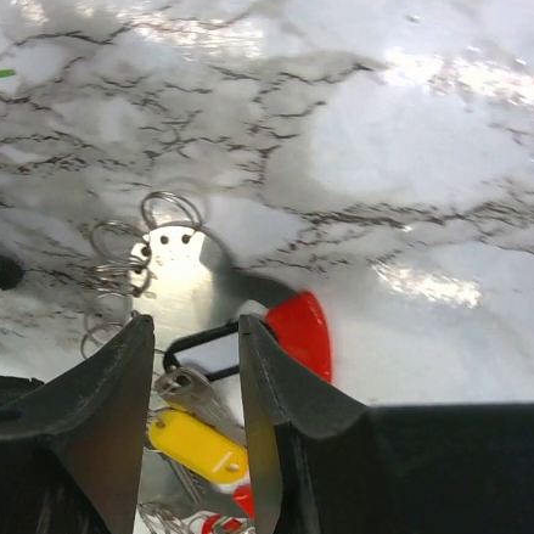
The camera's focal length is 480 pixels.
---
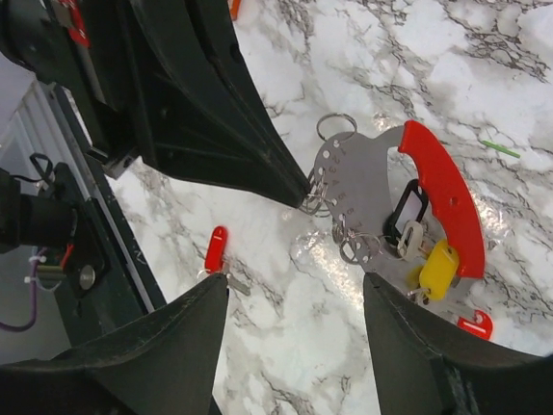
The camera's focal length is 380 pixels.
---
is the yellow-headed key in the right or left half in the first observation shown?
left
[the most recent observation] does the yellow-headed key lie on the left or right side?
right
